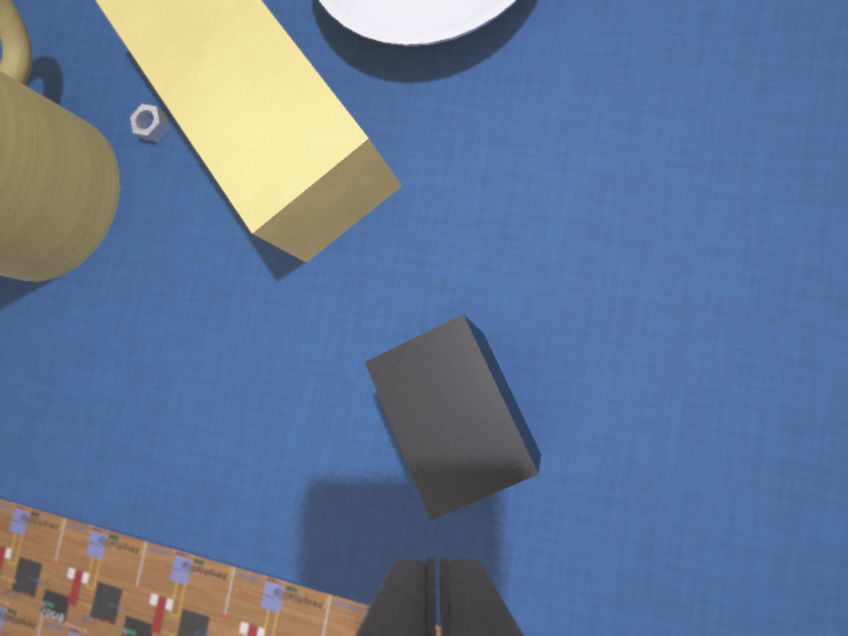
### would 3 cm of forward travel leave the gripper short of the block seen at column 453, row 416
yep

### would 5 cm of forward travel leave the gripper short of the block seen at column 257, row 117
yep

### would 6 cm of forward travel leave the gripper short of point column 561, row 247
yep

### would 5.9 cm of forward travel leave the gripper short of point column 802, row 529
yep

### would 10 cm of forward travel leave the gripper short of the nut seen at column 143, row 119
yep

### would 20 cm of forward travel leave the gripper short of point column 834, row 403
nope

